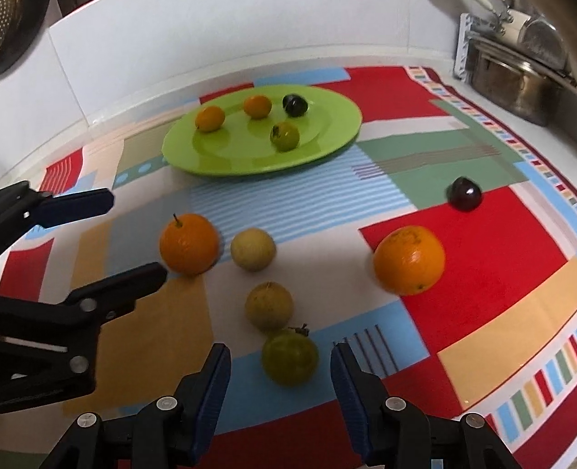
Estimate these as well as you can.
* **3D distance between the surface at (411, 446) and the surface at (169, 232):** 17 centimeters
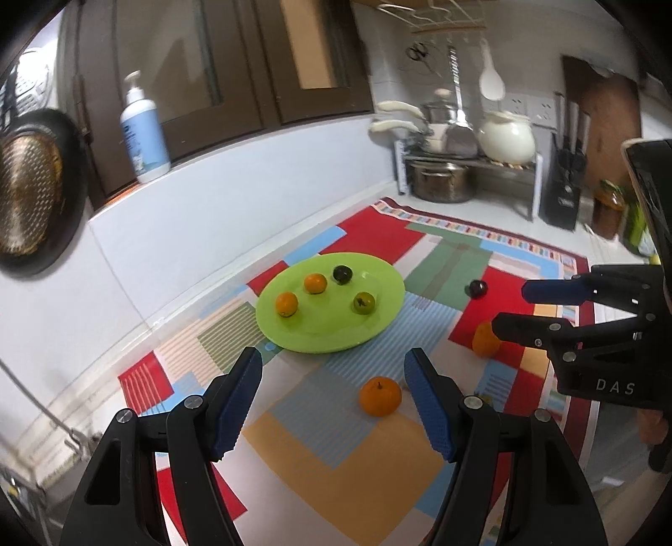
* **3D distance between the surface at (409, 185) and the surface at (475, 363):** 58 centimeters
